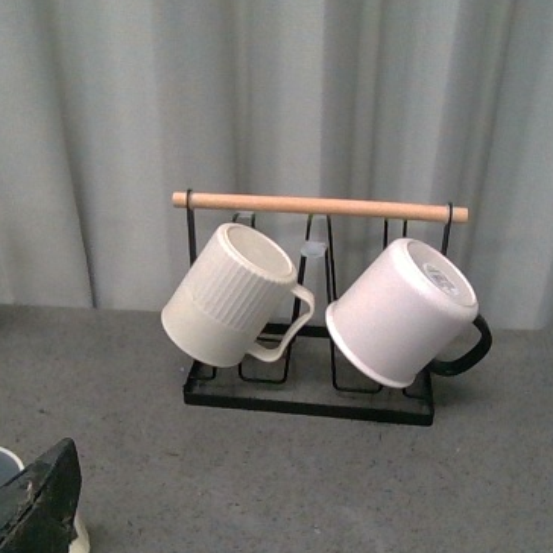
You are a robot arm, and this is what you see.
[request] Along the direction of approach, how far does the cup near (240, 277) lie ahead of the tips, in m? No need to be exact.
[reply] 0.35m
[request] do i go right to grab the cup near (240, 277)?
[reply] no
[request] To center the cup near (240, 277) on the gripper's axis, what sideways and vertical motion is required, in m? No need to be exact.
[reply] left 0.03m, then down 0.14m
